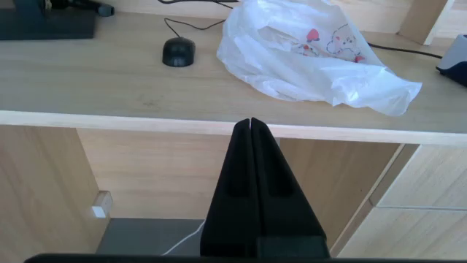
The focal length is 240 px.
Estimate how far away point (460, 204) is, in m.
0.357
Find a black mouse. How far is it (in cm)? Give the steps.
Location: (179, 46)
Opposite edges: (163, 52), (194, 52)
Apparent span = 194 - 163 = 31 px
True span ≈ 4.9 cm
Distance from the camera = focal length × true span / apparent span = 240 × 4.9 / 31 = 37.9 cm
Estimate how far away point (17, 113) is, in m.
0.250
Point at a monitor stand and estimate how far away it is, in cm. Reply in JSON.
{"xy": [30, 23], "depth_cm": 45.6}
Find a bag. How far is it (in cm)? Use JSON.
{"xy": [333, 68], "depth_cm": 22.9}
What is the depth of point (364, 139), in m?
0.266
